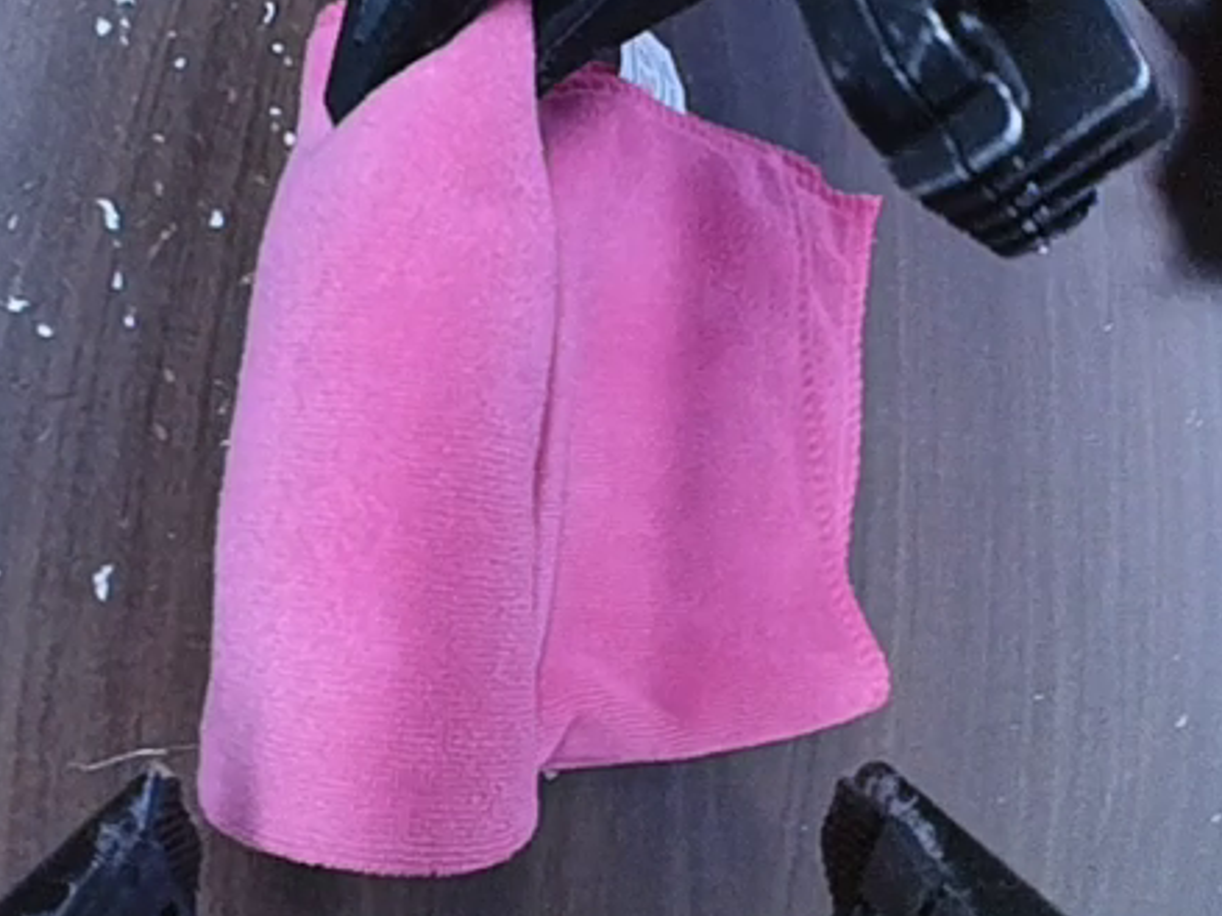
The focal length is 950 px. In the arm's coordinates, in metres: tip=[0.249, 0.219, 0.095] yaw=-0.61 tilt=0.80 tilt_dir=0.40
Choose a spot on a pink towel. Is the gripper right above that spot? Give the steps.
Pink towel: pixel (405, 577)
Going straight down, the gripper lands at: (414, 776)
Offset right in the image ~ -0.001 m
Offset up in the image ~ 0.027 m
Image right, in the arm's axes = (cos(yaw), sin(yaw)) = (cos(-0.61), sin(-0.61)) = (0.820, -0.573)
Image up, in the arm's axes = (-sin(yaw), cos(yaw)) = (0.573, 0.820)
Move = offset right * image right + offset up * image up = -0.001 * (0.820, -0.573) + 0.027 * (0.573, 0.820) = (0.015, 0.023) m
Goal = tip + move = (0.249, 0.219) + (0.015, 0.023) = (0.264, 0.242) m
Length of the move = sqrt(0.015**2 + 0.023**2) = 0.027 m
Lined up (within 0.02 m)? 0.027 >= 0.02, so no
